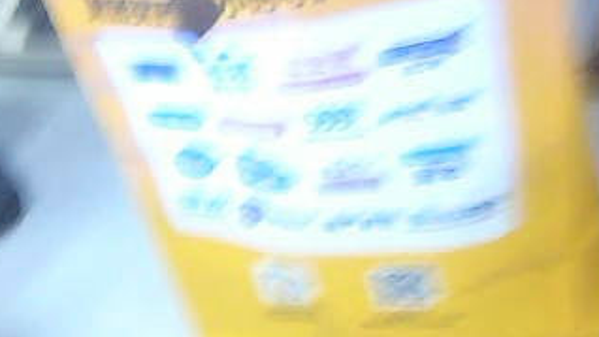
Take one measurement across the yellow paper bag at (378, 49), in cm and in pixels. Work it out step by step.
Physical size: about 14.4 cm
Edge pixels: (81, 80), (566, 30)
Size in the image = sqrt((566 - 81)^2 + (80 - 30)^2) = 488 px
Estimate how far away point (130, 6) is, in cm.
24.7
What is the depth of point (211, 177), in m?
0.282
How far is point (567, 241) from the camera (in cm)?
27.2
